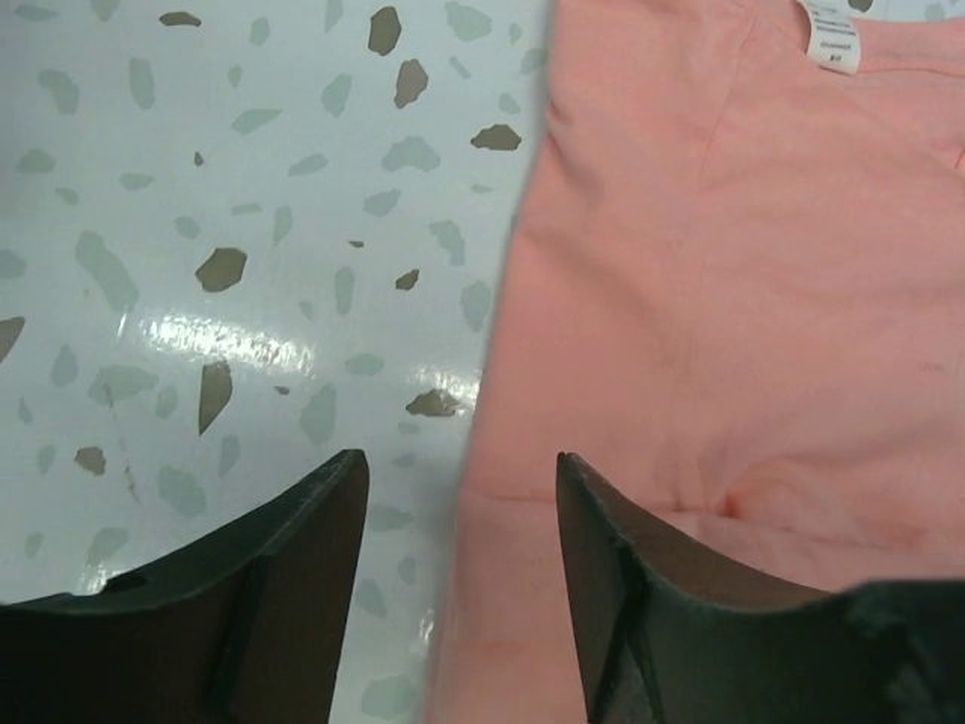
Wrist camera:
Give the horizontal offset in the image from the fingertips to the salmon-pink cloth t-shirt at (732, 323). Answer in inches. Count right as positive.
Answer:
+4.1
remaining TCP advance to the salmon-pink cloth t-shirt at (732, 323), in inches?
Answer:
3.4
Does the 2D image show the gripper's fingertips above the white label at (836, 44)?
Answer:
no
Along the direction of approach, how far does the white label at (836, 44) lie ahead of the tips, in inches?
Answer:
7.7
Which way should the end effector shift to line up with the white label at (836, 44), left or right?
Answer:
right
